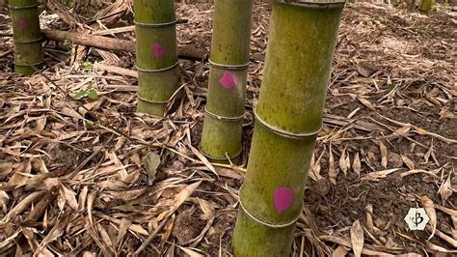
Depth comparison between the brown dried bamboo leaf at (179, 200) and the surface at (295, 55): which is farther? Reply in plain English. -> The brown dried bamboo leaf at (179, 200) is deeper.
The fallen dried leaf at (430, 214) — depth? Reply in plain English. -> That's 1.23 m.
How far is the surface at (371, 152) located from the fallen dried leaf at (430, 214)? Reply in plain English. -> That's roughly 0.21 m.
